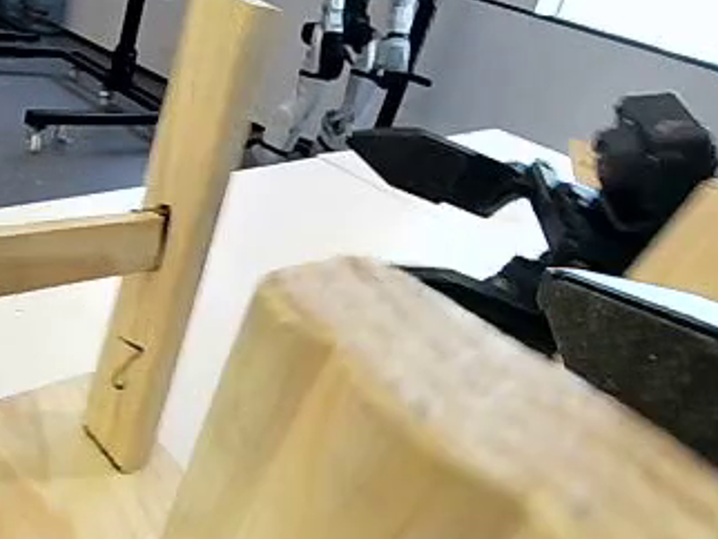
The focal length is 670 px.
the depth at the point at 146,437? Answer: The point at 146,437 sits about 30.6 centimetres away.
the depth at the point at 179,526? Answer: The point at 179,526 sits about 11.2 centimetres away.
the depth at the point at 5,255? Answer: The point at 5,255 sits about 20.8 centimetres away.
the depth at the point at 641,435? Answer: The point at 641,435 sits about 8.9 centimetres away.
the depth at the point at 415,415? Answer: The point at 415,415 sits about 8.6 centimetres away.
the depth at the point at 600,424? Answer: The point at 600,424 sits about 9.5 centimetres away.
